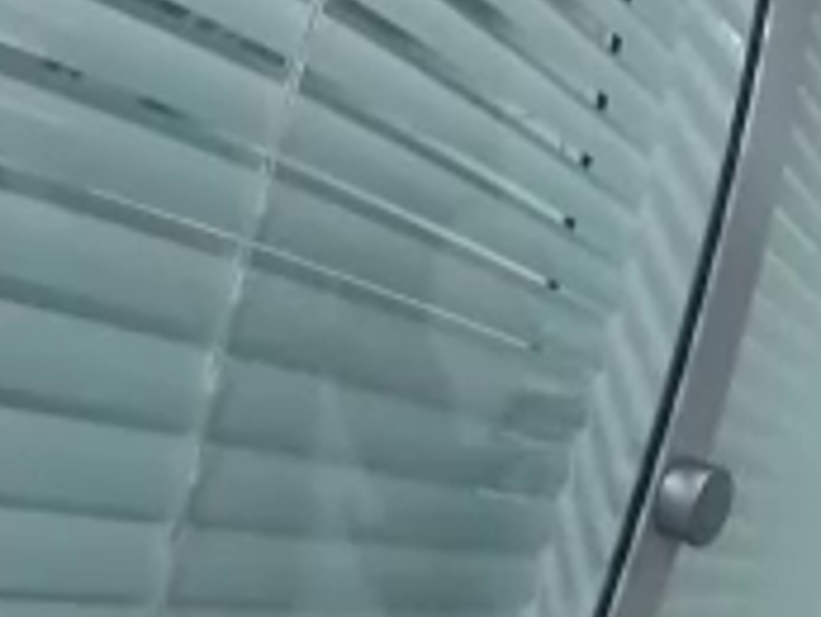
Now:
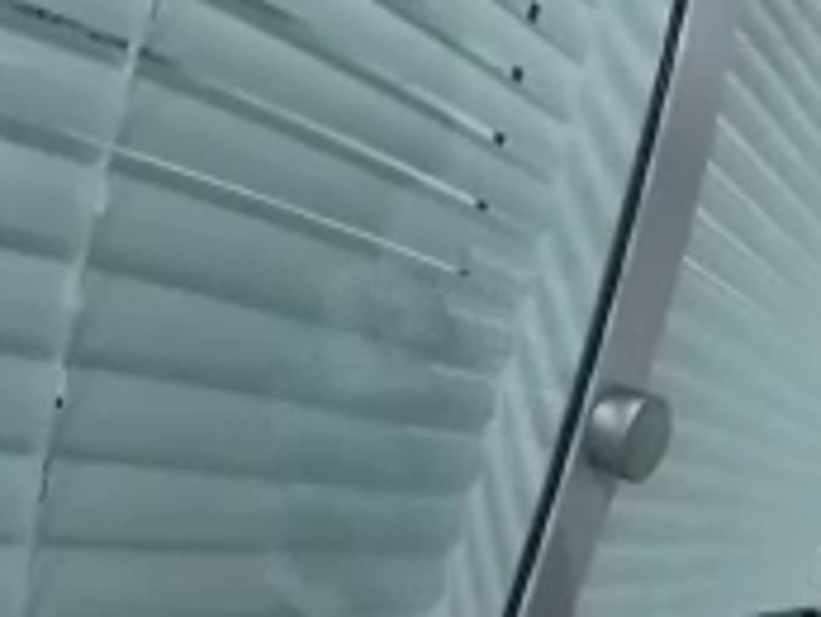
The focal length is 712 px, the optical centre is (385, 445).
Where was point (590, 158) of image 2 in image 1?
[659, 240]
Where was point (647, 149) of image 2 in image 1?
[715, 232]
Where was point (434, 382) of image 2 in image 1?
[504, 448]
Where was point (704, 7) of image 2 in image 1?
[766, 92]
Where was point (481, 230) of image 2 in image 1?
[551, 306]
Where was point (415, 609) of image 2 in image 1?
out of view
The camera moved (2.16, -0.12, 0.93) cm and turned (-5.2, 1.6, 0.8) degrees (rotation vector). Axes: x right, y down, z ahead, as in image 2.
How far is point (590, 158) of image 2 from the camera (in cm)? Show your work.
Same point in image 1: (659, 240)
Lens distortion: too large to triangulate
Estimated depth ≈ 25.9 cm
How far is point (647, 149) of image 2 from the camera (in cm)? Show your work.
Same point in image 1: (715, 232)
Lens distortion: too large to triangulate
Estimated depth ≈ 25.3 cm
